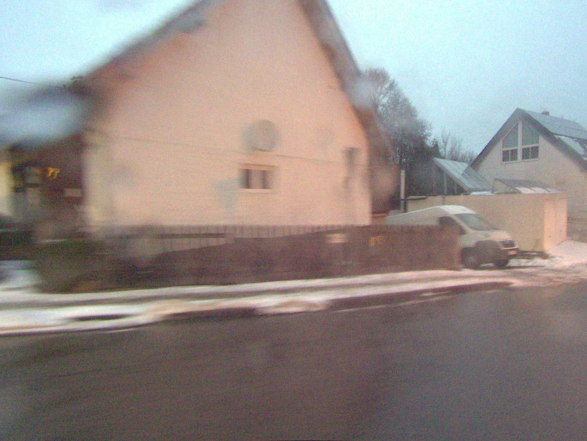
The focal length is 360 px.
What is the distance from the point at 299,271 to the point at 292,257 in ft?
1.16

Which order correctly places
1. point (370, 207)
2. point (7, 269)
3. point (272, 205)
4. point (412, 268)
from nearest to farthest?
point (7, 269)
point (412, 268)
point (272, 205)
point (370, 207)

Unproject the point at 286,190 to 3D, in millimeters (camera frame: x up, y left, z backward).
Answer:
(878, 200, -10969)

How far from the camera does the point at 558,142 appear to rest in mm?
29015

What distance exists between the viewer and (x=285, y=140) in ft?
36.0

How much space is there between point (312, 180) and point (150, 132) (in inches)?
212

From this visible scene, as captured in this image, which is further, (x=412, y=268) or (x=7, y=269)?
(x=412, y=268)

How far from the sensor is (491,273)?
33.2 ft

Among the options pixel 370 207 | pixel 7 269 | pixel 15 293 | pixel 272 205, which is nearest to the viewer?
pixel 15 293

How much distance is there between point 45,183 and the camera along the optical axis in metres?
9.56

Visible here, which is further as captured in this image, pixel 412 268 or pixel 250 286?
pixel 412 268

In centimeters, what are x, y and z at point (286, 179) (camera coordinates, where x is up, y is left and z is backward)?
(118, 20, -1094)

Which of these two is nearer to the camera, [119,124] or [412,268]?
[119,124]

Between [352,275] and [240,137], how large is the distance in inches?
179

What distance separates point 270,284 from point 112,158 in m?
4.03

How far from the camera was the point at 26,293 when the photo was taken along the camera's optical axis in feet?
22.7

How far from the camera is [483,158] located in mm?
34594

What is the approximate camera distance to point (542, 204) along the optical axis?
14.3 m

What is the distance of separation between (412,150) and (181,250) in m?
17.3

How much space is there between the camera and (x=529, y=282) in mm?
9085

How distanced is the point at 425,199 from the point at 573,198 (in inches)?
772

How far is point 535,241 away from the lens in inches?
565

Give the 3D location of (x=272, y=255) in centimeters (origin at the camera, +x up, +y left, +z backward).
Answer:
(-74, 47, -798)
